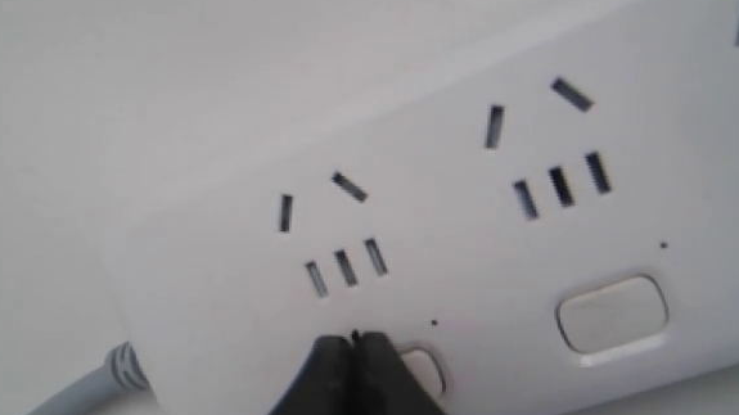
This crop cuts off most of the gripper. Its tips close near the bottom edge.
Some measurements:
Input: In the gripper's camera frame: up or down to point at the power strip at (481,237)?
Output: Up.
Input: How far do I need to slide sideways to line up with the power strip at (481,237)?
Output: Right by 0.023 meters.
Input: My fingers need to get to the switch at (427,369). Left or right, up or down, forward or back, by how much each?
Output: Right by 0.013 meters, up by 0.008 meters, forward by 0.002 meters.
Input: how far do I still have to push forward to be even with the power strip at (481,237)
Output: 0.013 meters.
